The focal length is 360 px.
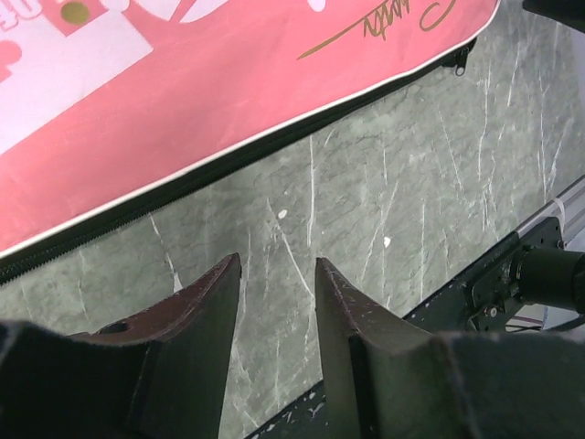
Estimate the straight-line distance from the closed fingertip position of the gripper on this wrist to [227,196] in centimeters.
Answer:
10.0

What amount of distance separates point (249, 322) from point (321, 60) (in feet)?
0.595

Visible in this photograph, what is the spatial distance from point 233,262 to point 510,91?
0.421 metres

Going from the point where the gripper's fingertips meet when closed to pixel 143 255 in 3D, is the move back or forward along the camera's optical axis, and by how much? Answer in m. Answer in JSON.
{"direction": "forward", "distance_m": 0.061}

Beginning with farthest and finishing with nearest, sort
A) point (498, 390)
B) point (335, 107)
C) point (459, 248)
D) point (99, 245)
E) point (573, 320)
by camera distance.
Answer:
point (573, 320)
point (459, 248)
point (335, 107)
point (99, 245)
point (498, 390)

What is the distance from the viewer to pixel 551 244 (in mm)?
446

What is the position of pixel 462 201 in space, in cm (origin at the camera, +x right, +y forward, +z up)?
(17.6, 36.6, 2.1)

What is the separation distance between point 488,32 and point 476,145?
4.98 inches

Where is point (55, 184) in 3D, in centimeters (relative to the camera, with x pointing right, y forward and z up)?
(-11.0, 16.5, 1.8)

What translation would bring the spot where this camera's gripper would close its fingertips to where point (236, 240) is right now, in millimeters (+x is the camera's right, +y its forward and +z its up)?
(-31, 91, 5)

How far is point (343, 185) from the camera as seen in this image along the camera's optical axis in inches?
11.22

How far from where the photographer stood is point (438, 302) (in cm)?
34.7

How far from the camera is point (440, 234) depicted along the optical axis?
13.70 inches

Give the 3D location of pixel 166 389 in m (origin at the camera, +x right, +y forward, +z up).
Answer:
(-0.022, 0.064, -0.030)

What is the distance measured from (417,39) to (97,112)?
24.2cm

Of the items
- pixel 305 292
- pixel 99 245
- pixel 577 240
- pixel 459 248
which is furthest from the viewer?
pixel 577 240

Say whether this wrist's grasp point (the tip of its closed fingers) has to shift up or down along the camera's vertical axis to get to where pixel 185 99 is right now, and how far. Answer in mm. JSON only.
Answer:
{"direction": "up", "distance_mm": 82}

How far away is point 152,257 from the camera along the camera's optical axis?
213 mm

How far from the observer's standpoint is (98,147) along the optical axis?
17.4 centimetres

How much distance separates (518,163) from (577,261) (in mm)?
127

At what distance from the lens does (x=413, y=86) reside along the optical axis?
32.5 cm

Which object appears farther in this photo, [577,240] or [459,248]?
[577,240]

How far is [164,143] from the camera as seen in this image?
0.183 metres

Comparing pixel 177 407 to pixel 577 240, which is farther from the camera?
pixel 577 240

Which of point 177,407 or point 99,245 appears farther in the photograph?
point 99,245

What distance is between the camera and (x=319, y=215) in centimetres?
27.4

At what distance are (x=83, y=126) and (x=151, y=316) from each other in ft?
0.419
